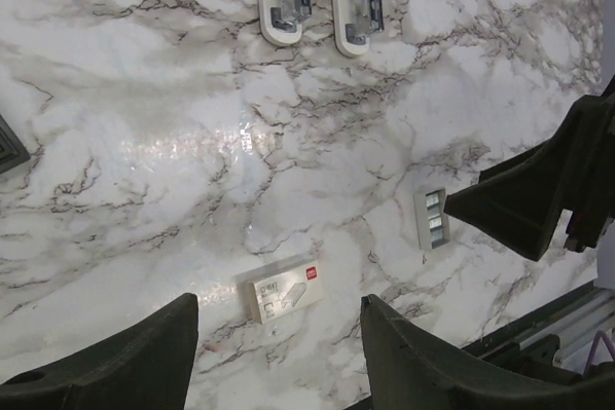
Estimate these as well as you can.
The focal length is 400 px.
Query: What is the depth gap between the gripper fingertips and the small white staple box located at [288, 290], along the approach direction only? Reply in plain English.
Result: Counting only the direction the gripper points, the small white staple box located at [288, 290] is ahead of the jaw tips by 7.8 centimetres.
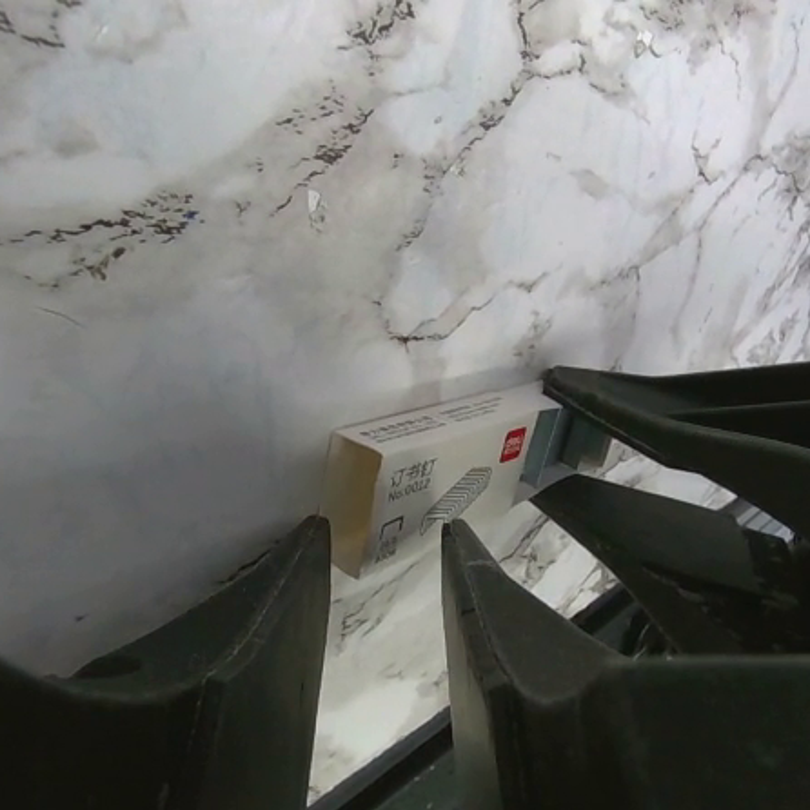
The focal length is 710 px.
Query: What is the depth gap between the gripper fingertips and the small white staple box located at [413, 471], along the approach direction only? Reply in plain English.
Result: Counting only the direction the gripper points, the small white staple box located at [413, 471] is ahead of the jaw tips by 0.8 centimetres.
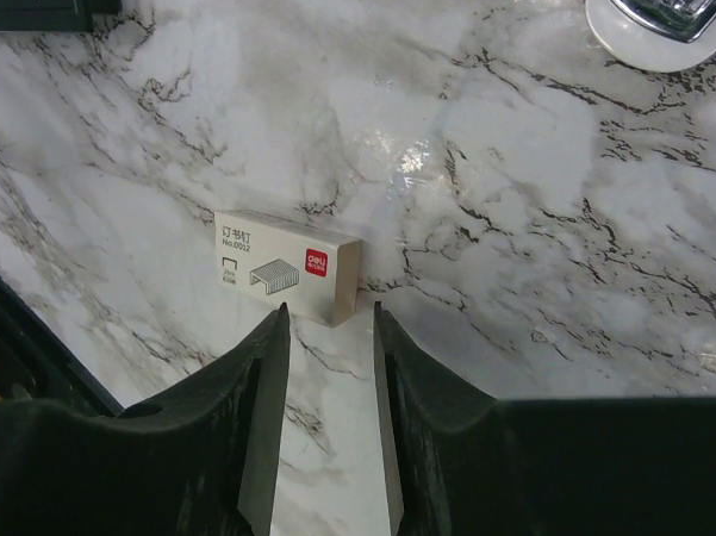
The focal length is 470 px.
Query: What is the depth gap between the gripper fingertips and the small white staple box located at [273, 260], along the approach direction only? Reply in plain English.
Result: Counting only the direction the gripper points, the small white staple box located at [273, 260] is ahead of the jaw tips by 2.5 centimetres.
